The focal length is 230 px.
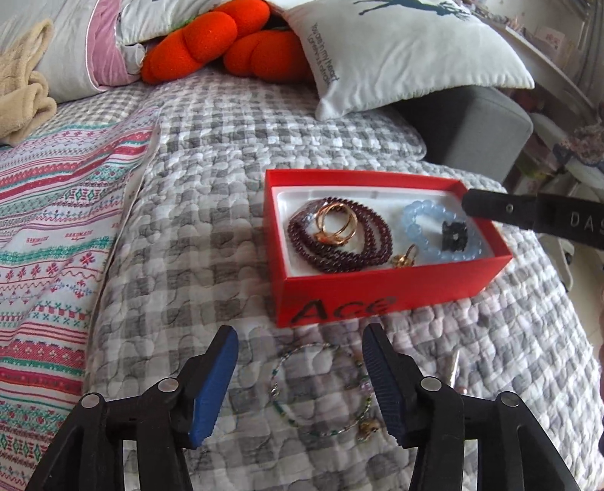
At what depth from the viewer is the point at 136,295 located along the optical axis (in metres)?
0.175

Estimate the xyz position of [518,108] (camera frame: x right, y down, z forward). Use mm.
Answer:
(391, -263, 335)

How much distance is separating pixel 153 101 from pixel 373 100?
1.356 ft

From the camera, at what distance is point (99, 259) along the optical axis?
21.9 cm

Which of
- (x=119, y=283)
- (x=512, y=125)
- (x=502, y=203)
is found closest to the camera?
(x=502, y=203)

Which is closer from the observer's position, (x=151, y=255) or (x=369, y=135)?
(x=151, y=255)

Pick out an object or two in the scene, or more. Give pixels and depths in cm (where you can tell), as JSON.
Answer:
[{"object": "red box", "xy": [374, 297], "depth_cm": 16.7}, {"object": "black clip", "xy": [455, 236], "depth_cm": 18.6}, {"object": "light blue bead bracelet", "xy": [415, 227]}, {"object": "thin green-beaded bracelet", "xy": [321, 393]}, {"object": "dark red bead bracelet", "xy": [340, 253]}]

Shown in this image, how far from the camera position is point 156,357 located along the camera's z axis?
14.9 centimetres

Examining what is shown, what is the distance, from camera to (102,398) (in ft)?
0.199

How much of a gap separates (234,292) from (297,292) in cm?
6.3

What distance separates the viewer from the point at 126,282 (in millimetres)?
182

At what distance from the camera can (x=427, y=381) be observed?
0.076 m

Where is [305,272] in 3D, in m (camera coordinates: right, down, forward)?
(0.001, 0.011, 0.162)

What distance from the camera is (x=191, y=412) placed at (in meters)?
0.064

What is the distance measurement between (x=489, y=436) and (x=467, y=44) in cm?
50.5

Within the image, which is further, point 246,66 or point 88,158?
point 246,66

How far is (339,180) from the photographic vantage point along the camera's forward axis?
20.6 cm
